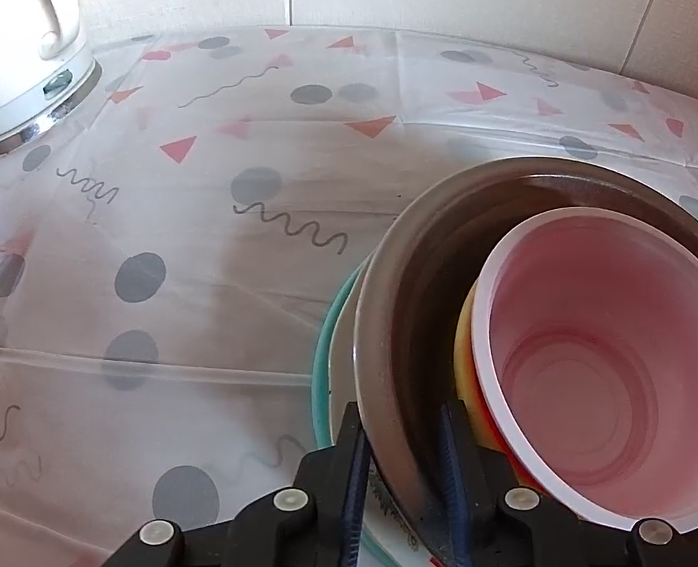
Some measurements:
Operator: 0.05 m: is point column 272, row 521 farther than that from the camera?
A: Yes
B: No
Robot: A
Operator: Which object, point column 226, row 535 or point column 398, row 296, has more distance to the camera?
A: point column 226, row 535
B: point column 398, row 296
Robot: B
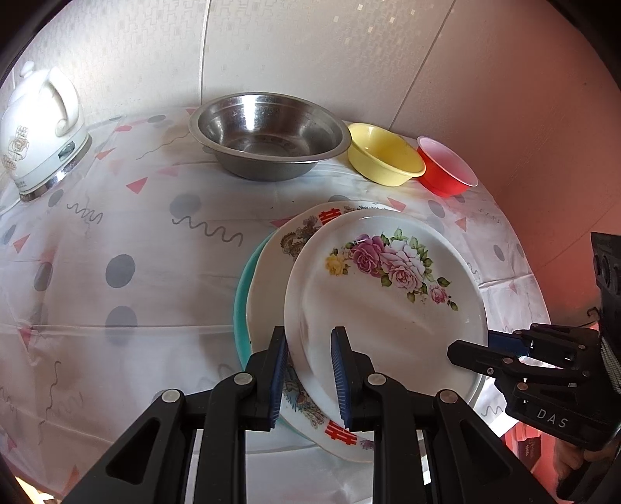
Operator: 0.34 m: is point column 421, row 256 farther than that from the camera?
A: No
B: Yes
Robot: A
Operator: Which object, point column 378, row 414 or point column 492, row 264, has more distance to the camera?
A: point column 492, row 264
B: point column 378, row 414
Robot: A
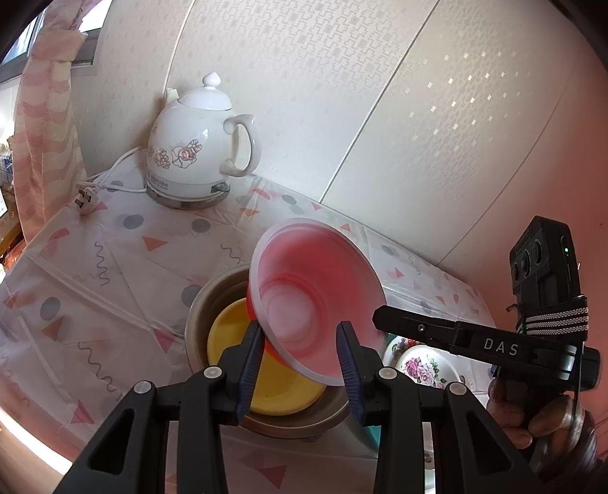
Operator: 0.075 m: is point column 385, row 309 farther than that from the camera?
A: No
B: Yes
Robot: B
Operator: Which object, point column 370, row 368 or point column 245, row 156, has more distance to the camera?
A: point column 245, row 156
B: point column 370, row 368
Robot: A
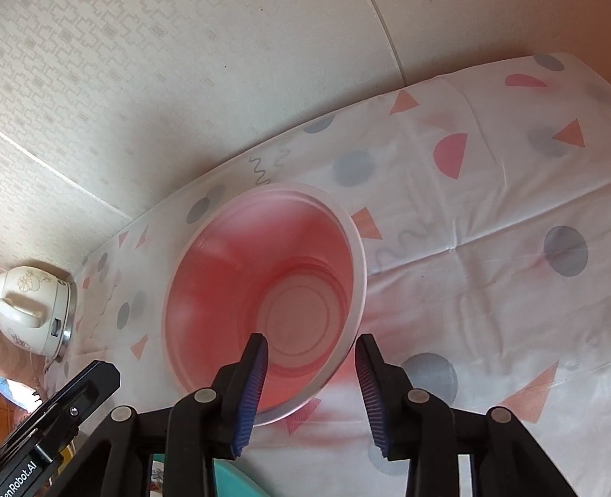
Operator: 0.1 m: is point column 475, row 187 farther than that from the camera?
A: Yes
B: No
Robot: A
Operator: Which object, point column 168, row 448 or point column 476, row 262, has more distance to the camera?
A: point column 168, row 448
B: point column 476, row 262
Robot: B
